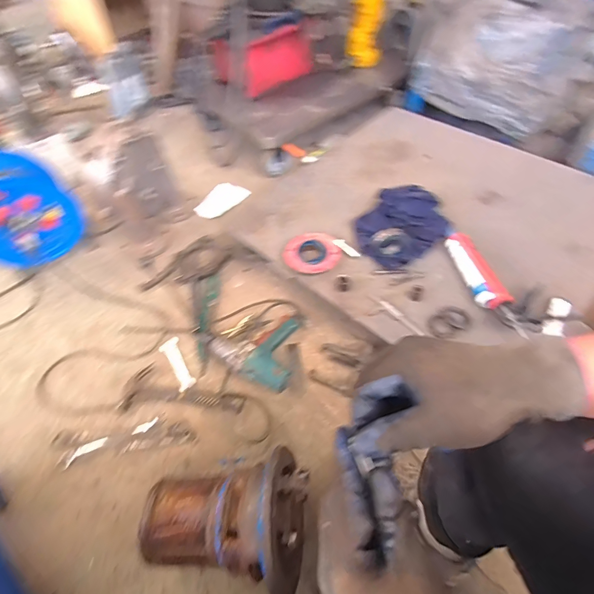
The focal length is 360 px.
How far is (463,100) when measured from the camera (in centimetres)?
142.6

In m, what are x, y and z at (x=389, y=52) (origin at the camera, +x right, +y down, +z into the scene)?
(0.405, -1.066, 1.585)

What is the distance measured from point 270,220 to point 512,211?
77.3 centimetres

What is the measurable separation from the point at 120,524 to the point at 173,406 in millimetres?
256

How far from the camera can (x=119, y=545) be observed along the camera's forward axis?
29.54 inches

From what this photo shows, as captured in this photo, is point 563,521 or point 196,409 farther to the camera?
point 196,409

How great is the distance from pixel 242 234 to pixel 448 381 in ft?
3.33

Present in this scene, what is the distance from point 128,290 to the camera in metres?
1.17

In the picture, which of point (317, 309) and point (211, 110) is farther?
point (211, 110)

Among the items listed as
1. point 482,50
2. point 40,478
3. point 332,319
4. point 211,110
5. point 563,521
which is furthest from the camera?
point 211,110

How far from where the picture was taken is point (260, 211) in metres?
1.26

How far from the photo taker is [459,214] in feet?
3.66

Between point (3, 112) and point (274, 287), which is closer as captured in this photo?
point (274, 287)

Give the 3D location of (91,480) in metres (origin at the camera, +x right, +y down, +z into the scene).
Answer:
(-0.460, 0.411, 0.814)

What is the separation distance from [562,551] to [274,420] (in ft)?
2.07

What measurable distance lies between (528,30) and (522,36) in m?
0.02

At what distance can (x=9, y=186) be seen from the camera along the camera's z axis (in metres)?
1.03

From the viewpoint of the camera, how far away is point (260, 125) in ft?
4.68

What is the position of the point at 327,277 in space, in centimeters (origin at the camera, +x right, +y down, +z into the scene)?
(8.3, -5.4, 98.9)

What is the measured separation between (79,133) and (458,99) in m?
1.81

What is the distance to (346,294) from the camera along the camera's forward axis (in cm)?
96.1

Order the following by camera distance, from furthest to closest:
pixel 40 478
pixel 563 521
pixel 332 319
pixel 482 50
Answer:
pixel 482 50, pixel 332 319, pixel 40 478, pixel 563 521

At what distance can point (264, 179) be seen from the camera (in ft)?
4.90
